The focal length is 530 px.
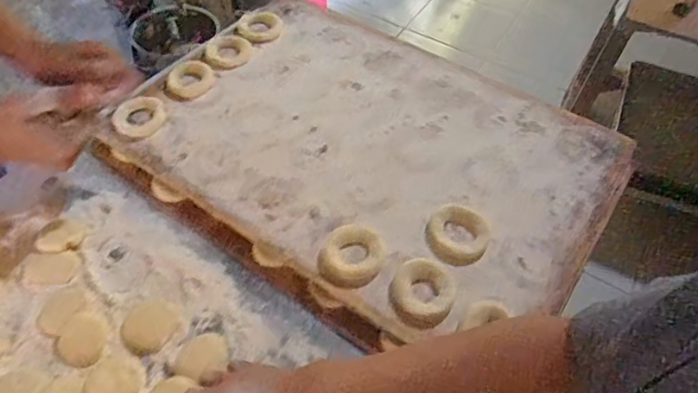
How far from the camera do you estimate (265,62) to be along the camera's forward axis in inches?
30.45

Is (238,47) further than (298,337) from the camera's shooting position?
Yes

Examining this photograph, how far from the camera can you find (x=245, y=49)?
787 millimetres

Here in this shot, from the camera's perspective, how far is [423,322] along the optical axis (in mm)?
552

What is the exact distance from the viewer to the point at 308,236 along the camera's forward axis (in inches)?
23.83

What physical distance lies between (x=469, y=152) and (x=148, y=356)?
0.456 metres

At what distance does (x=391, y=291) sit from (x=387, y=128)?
24.5 cm

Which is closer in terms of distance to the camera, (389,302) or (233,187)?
(389,302)

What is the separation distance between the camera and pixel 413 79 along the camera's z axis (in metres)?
0.772

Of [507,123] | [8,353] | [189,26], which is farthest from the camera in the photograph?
[189,26]

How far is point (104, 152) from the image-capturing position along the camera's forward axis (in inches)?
26.64

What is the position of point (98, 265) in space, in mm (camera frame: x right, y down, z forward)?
(-283, 78, 600)

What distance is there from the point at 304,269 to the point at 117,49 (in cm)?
149.2

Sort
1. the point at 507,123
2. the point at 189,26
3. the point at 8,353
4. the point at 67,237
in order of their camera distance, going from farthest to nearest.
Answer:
the point at 189,26
the point at 507,123
the point at 67,237
the point at 8,353

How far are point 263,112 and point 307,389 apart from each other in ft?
1.341

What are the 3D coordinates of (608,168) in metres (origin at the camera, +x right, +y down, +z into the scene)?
(0.339, -0.036, 0.698)

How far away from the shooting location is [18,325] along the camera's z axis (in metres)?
0.545

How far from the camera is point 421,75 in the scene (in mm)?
775

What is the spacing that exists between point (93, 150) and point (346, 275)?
1.220ft

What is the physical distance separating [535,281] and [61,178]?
57.8cm

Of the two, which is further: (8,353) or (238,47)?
(238,47)

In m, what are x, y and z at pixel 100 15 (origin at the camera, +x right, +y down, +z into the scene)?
(-0.798, -0.580, 1.671)

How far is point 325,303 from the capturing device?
57.4 centimetres
